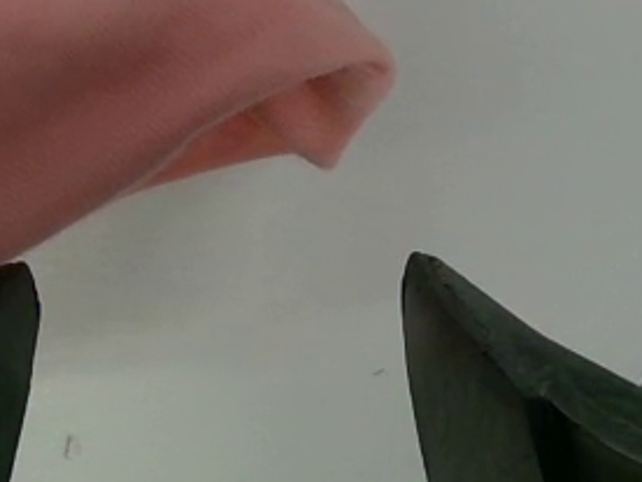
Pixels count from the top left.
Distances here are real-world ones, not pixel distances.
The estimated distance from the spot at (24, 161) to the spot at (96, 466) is 10 centimetres.
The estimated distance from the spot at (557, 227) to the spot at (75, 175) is 15 centimetres.
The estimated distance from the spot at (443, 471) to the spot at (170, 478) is 13 centimetres.
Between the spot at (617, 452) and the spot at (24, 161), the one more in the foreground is the spot at (617, 452).
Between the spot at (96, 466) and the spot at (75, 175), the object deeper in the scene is the spot at (96, 466).
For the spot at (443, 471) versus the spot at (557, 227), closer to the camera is the spot at (443, 471).
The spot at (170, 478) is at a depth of 24 centimetres.
